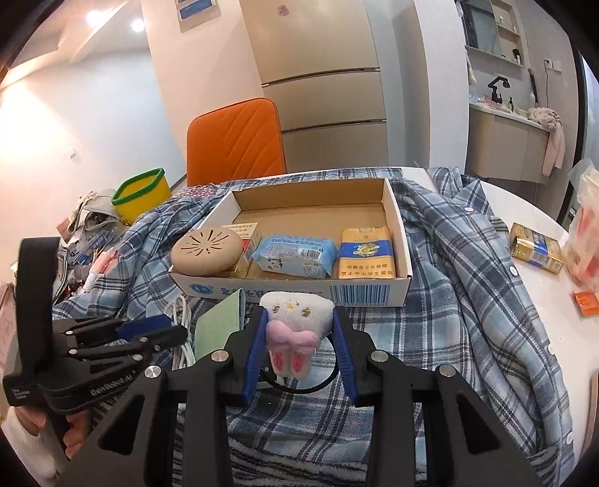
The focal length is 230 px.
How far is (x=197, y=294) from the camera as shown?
238 millimetres

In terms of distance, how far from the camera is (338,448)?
10.9cm

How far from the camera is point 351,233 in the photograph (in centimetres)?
25.0

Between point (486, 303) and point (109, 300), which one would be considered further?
point (109, 300)

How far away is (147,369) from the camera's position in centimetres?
6.4

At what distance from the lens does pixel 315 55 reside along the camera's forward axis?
2.265ft

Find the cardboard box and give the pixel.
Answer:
(374,295)

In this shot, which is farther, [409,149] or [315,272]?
[409,149]

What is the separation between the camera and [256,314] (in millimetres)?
111

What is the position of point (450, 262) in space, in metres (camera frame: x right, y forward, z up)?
(0.152, 0.195, -0.010)

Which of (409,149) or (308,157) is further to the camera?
(409,149)

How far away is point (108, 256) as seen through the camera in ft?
1.17

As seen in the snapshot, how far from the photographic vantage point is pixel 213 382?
63mm

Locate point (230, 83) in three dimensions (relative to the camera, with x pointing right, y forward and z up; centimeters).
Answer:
(-45.6, 117.8, 112.6)

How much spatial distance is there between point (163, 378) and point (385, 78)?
5.424 feet

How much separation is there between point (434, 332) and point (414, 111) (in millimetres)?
1347

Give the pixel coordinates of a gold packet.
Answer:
[535, 248]

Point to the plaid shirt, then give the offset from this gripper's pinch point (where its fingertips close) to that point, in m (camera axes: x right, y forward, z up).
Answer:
(468,284), offset (0.148, 0.032, 0.008)

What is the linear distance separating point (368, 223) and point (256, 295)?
0.551 ft

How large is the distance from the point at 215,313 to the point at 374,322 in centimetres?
13.9
